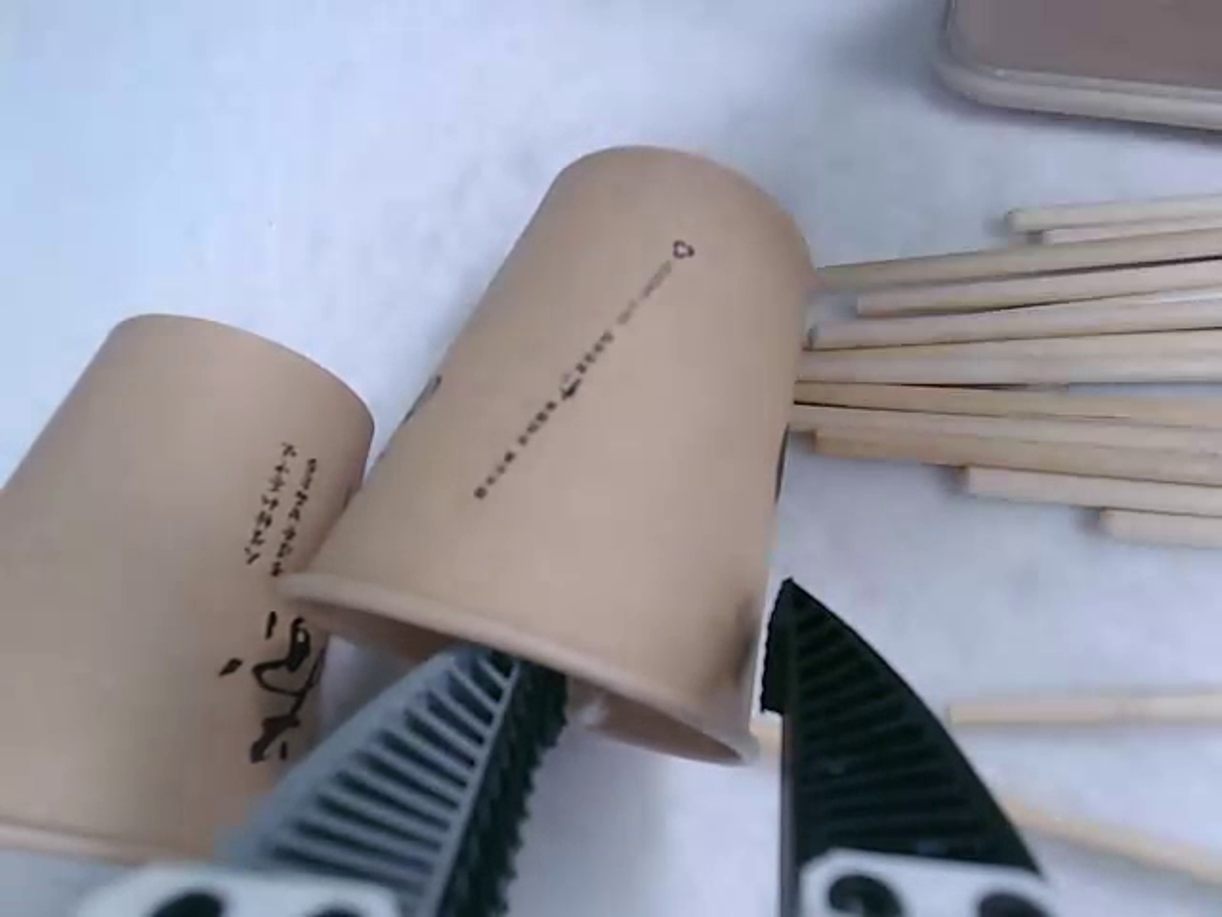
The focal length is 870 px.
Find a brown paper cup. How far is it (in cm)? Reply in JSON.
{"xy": [197, 463], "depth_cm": 12.8}
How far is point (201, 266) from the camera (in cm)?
19.5
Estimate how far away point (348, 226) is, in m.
0.192
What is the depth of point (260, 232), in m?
0.195
